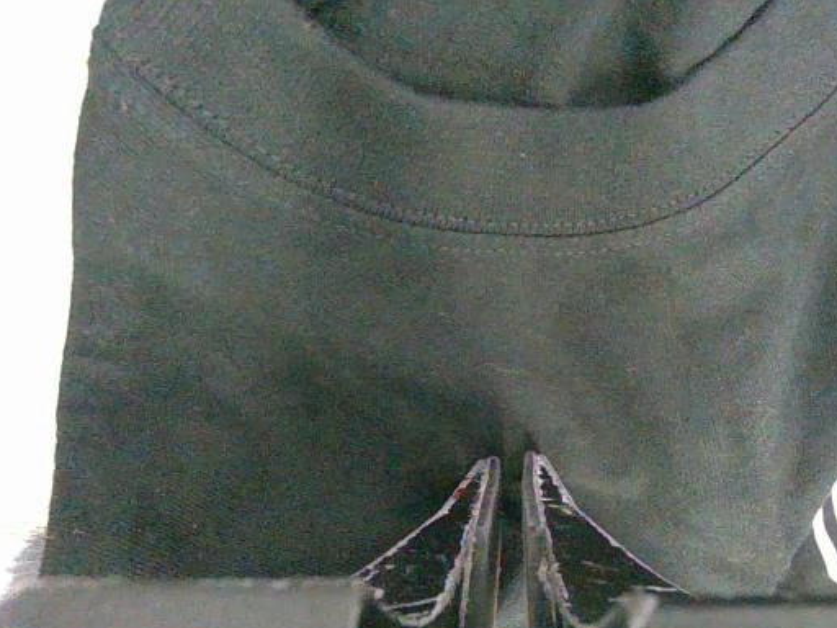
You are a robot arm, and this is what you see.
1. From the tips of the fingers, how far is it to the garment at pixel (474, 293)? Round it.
approx. 5 centimetres
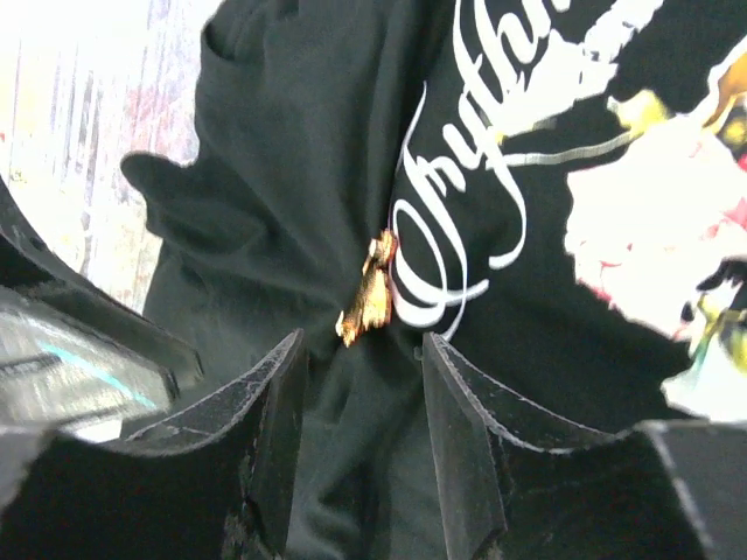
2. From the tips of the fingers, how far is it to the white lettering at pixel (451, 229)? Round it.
approx. 5 centimetres
